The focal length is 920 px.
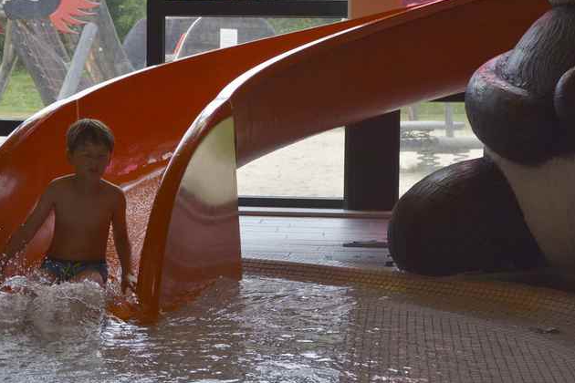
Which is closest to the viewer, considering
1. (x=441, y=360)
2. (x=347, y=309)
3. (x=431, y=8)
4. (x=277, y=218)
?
(x=441, y=360)

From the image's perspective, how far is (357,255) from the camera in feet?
11.5

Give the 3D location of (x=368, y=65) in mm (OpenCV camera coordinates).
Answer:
(284, -445, 3227)

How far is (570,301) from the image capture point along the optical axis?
8.27 ft

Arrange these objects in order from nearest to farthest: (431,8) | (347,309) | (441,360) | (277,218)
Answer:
(441,360)
(347,309)
(431,8)
(277,218)

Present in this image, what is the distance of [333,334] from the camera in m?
2.21

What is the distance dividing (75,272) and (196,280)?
0.32 metres

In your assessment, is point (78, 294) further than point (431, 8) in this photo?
No

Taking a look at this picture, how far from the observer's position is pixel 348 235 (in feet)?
13.1

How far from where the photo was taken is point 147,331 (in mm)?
2158

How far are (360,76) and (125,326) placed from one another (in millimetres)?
1419

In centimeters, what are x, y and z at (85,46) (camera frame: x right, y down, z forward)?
(-108, -77, 490)

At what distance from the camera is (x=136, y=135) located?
11.2 feet

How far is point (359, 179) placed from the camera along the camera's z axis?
4645 millimetres

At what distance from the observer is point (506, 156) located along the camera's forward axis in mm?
2672

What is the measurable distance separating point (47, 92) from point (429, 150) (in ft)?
6.74

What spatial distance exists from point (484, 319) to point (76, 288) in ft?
3.43

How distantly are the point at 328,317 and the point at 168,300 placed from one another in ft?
1.34

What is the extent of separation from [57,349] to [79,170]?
0.62 metres

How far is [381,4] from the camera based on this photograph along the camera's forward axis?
175 inches

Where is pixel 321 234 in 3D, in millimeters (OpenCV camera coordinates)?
(149, 188, 4012)

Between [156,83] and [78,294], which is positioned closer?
[78,294]

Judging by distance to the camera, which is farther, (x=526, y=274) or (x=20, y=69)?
(x=20, y=69)
